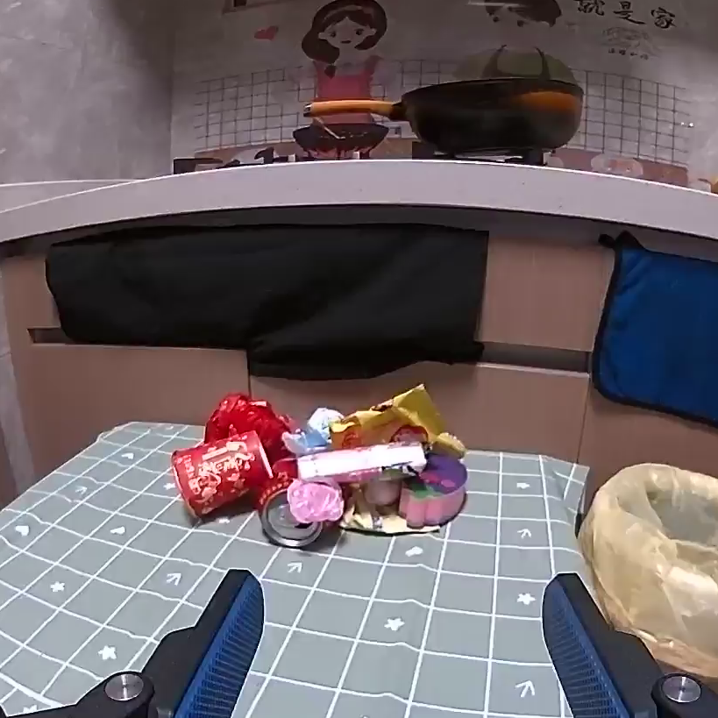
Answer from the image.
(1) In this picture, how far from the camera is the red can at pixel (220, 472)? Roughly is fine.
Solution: 473 millimetres or so.
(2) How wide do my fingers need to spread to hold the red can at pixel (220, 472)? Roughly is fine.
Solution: Maybe 57 millimetres.
